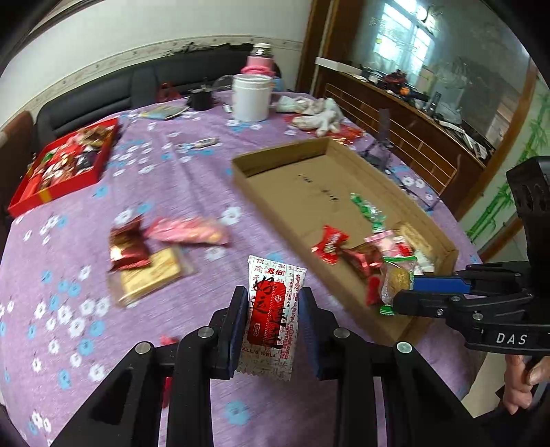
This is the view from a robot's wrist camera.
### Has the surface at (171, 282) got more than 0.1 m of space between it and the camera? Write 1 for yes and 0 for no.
1

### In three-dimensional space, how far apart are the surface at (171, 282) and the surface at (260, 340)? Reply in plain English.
The distance separating the surface at (171, 282) and the surface at (260, 340) is roughly 0.130 m.

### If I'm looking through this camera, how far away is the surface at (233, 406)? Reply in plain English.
The surface at (233, 406) lies at roughly 0.133 m from the camera.

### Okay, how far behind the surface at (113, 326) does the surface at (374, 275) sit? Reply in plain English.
Taking the surface at (113, 326) as the reference, the surface at (374, 275) is farther away by 0.064 m.

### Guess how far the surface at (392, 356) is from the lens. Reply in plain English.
The camera sees the surface at (392, 356) at a depth of 0.062 m.

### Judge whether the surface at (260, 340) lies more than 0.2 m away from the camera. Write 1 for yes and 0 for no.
0

